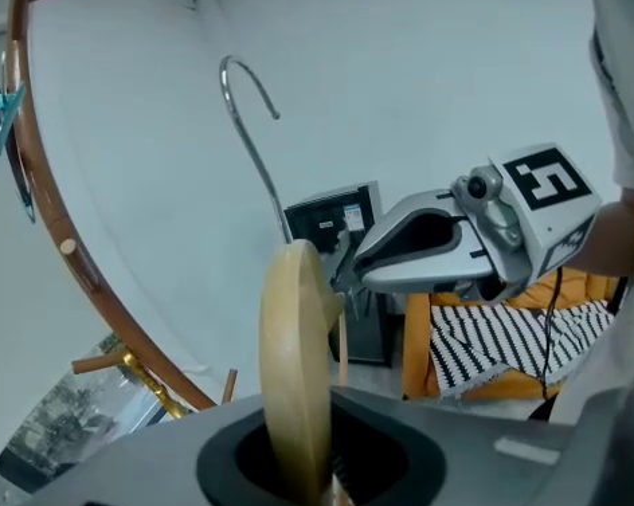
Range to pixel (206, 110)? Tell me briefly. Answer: I'd say 36.4 in.
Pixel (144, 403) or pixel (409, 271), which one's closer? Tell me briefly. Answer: Pixel (409, 271) is closer to the camera.
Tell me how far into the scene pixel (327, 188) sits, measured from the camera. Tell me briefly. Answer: Looks like 46.0 in.
